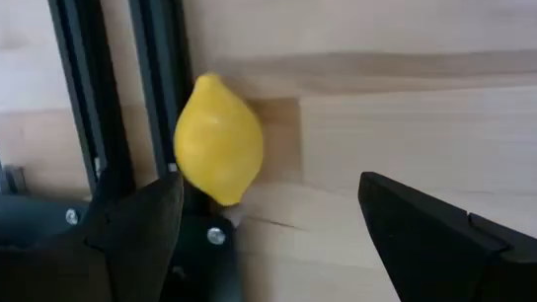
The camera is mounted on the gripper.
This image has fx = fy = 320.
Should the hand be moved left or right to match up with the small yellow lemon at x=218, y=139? Left.
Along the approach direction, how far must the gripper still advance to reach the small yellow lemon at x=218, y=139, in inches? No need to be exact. 2 inches.
